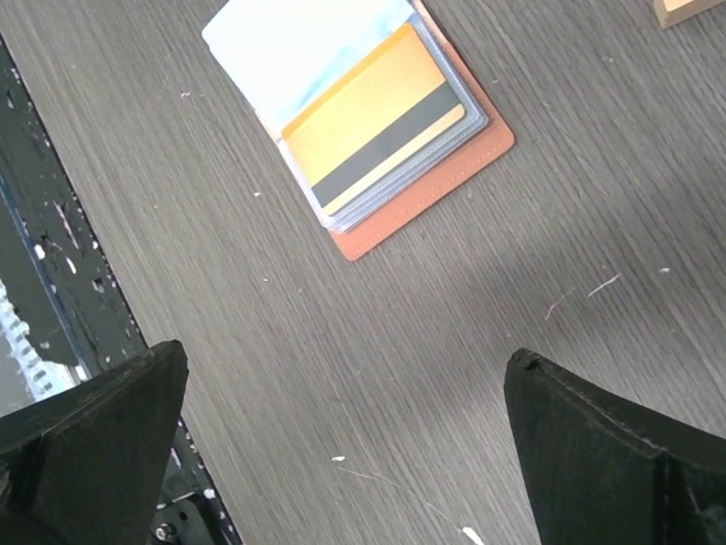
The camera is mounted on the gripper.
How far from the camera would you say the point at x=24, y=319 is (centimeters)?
40.8
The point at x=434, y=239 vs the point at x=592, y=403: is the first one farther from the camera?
Yes
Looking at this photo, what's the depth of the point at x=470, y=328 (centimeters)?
27.4
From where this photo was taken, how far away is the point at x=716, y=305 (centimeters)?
23.0
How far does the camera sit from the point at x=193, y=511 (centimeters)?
35.1
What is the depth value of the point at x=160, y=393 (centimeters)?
13.0
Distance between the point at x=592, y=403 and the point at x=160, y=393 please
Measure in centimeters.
9.5
